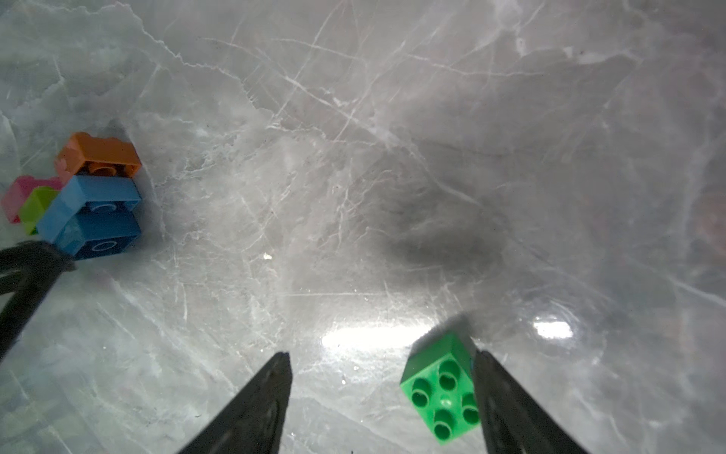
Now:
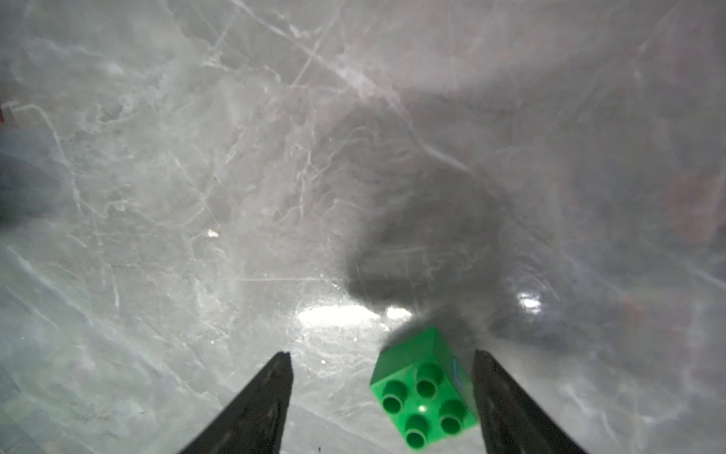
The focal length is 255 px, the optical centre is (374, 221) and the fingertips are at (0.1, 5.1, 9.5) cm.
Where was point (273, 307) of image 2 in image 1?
[314, 318]
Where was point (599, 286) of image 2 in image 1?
[594, 297]
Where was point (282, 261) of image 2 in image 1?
[323, 279]
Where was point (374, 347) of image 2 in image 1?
[401, 354]
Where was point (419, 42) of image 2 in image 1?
[431, 107]
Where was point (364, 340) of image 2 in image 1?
[391, 348]
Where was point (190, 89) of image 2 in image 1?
[256, 145]
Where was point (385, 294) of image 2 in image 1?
[409, 306]
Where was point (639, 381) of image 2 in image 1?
[641, 386]
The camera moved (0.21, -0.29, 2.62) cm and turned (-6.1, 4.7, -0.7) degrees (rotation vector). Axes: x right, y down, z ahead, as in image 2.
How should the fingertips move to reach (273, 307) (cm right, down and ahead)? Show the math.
Match in image 1: (314, 318)
Lens distortion: small
Without the rotation = (314, 318) rotated by (6.1, -4.7, 0.7) degrees = (293, 289)
Parallax in x = 293 − 273 = 20 px
Pixels from centre = 293 − 374 = -81 px
Depth = (focal length × move right − pixels from centre × move ahead) ÷ parallax = (255 × 0.21 − (-81) × 2.62) ÷ 20 = (53.55 − (-212.22)) ÷ 20 = 265.77 ÷ 20 = 13.3 cm
Right of the camera ≈ -5.3 cm
Down from the camera ≈ 4.2 cm
Offset = (right, down, depth) − fingertips = (-5.3, 4.2, 13.3) − (0.1, 5.1, 9.5) = (-5.4, -0.9, 3.8) cm
Would the fingertips close on that exact spot? no
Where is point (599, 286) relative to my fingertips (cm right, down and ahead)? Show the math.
Match in image 1: (594, 297)
Lens distortion: small
Without the rotation = (594, 297) rotated by (6.1, -4.7, 0.7) degrees = (554, 267)
Parallax in x = 554 − 599 = -45 px
Pixels from centre = 554 − 374 = 180 px
Depth = (focal length × move right − pixels from centre × move ahead) ÷ parallax = (255 × 0.21 − 180 × 2.62) ÷ (-45) = (53.55 − 471.6) ÷ (-45) = -418.05 ÷ (-45) = 9.3 cm
Right of the camera ≈ 8.2 cm
Down from the camera ≈ 2.2 cm
Offset = (right, down, depth) − fingertips = (8.2, 2.2, 9.3) − (0.1, 5.1, 9.5) = (8.1, -2.9, -0.2) cm
Would the fingertips close on that exact spot? no
